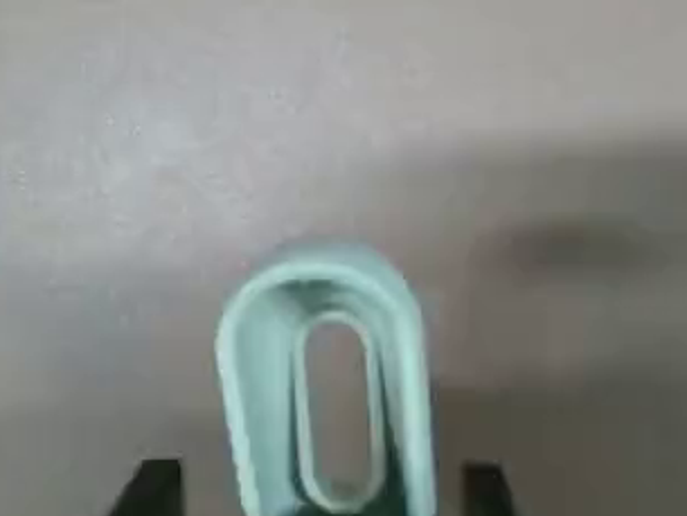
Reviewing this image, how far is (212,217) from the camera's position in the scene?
0.229m

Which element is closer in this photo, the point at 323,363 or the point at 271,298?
the point at 271,298

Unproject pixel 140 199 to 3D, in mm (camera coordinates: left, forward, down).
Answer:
(53, 231, -16)

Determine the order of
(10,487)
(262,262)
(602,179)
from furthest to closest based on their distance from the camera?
(10,487), (602,179), (262,262)

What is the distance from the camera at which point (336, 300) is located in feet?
0.472

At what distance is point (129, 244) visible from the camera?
0.233 metres

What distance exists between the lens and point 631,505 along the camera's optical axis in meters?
0.220

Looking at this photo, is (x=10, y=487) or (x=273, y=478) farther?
(x=10, y=487)

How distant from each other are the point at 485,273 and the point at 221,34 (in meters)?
0.091

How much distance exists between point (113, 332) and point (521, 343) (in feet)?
0.350

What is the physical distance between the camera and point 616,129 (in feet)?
0.700

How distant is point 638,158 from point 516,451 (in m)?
0.080

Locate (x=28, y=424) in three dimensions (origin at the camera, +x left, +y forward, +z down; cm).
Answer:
(8.5, 24.0, 4.5)

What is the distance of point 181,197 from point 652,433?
13.4 cm

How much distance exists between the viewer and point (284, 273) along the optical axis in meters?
0.131

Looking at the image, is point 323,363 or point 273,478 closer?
point 273,478

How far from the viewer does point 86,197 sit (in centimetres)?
23.3

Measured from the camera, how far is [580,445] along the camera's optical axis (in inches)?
8.68

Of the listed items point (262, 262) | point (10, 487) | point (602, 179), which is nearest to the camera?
point (262, 262)

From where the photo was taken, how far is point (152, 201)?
0.757 feet

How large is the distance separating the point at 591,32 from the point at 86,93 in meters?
0.131

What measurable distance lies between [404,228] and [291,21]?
6.0 centimetres

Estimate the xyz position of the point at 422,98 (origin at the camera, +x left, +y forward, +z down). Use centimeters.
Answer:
(-2.0, 21.9, -4.1)
